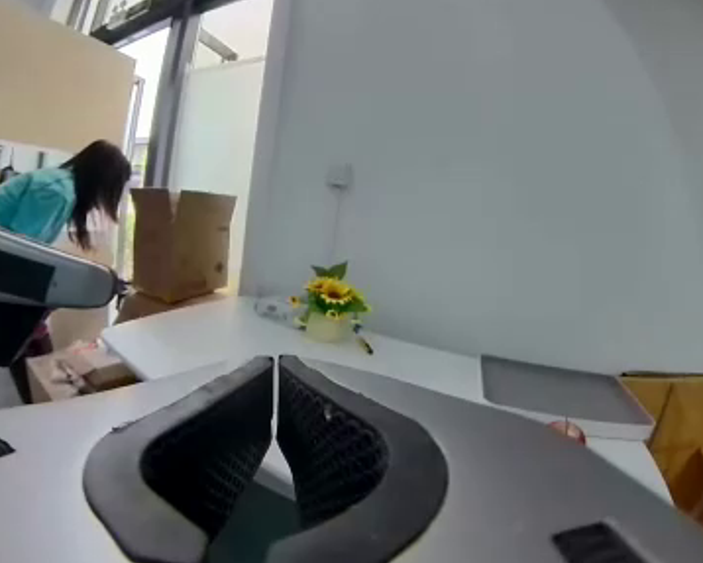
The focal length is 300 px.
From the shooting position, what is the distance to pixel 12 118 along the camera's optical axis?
23.32 inches

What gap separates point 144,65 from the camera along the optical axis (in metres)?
1.63

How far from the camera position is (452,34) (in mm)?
816

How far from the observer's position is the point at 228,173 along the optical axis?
1446 millimetres

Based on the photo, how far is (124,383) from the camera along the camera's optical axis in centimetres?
68.3

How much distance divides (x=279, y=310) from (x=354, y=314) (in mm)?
234

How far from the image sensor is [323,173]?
1.03 m

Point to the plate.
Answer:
[554, 393]

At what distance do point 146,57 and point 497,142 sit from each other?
8.795ft

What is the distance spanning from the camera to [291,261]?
1114 millimetres

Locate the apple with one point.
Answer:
(568, 432)

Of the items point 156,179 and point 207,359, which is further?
point 156,179

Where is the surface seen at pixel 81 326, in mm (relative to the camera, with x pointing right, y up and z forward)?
(-1472, -342, 1248)

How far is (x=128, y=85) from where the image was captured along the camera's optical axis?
112.6cm

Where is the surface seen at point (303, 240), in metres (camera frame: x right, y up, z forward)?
(-0.175, 0.151, 1.089)

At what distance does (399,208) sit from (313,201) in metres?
0.31

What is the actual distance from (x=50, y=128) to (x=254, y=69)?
114.2 centimetres

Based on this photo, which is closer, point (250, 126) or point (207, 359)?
point (207, 359)

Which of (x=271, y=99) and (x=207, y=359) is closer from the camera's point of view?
(x=207, y=359)
